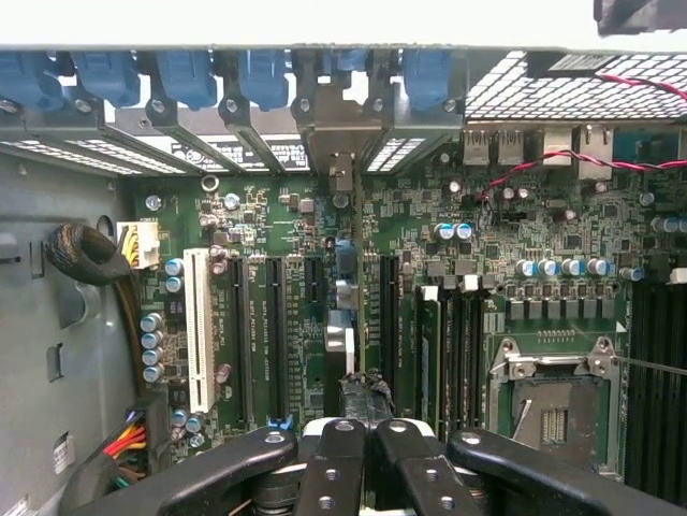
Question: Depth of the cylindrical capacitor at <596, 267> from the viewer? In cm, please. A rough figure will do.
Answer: Measured from the camera, the cylindrical capacitor at <596, 267> is 23 centimeters away.

